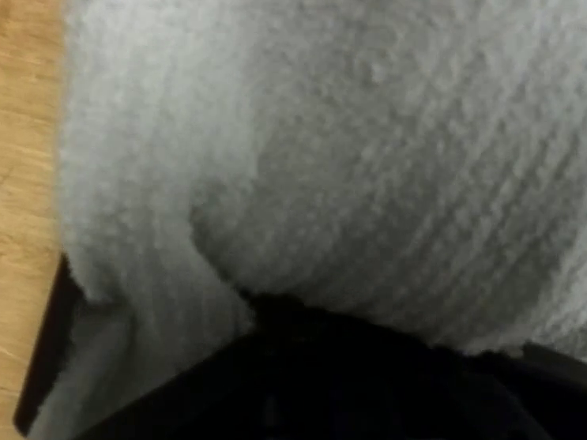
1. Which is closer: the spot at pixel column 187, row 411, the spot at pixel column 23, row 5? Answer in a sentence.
For the spot at pixel column 187, row 411 versus the spot at pixel column 23, row 5, closer to the camera is the spot at pixel column 187, row 411.
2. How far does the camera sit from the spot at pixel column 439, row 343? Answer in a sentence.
The spot at pixel column 439, row 343 has a depth from the camera of 4.7 inches.
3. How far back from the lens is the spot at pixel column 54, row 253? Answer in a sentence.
By my estimate, the spot at pixel column 54, row 253 is 9.6 inches from the camera.
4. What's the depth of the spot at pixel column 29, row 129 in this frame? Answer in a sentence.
The depth at the spot at pixel column 29, row 129 is 9.1 inches.
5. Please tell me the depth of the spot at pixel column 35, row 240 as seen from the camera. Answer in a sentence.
The spot at pixel column 35, row 240 lies at roughly 9.5 inches from the camera.
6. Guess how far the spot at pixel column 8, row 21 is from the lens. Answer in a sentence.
Seen from the camera, the spot at pixel column 8, row 21 lies at a depth of 8.7 inches.
